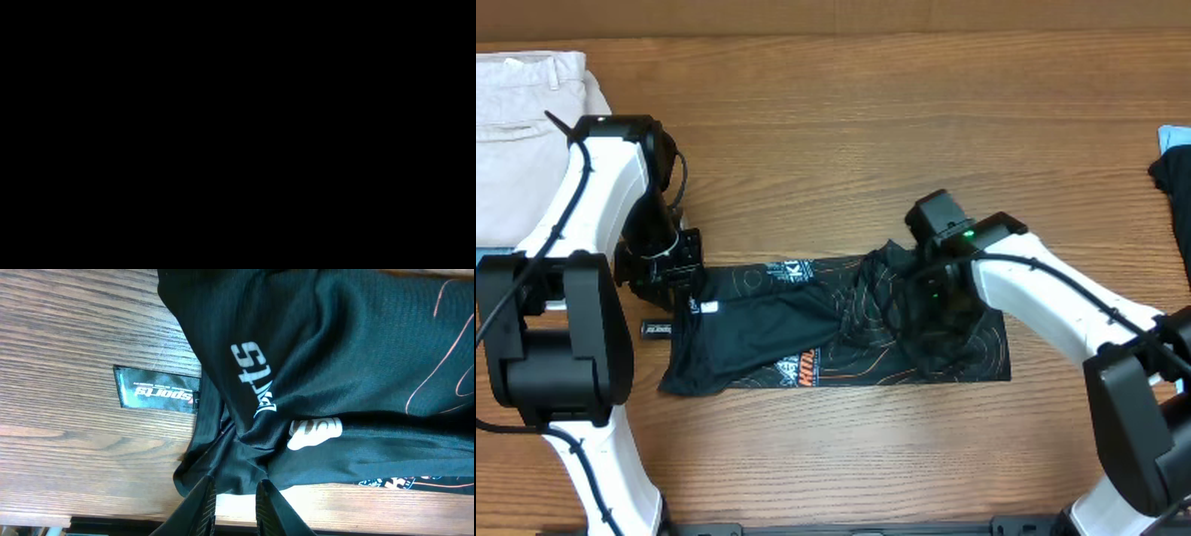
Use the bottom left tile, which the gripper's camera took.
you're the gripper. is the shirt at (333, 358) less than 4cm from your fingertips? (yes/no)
No
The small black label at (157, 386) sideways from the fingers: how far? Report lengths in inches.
1.7in to the left
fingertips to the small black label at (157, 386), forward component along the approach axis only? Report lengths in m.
About 0.054m
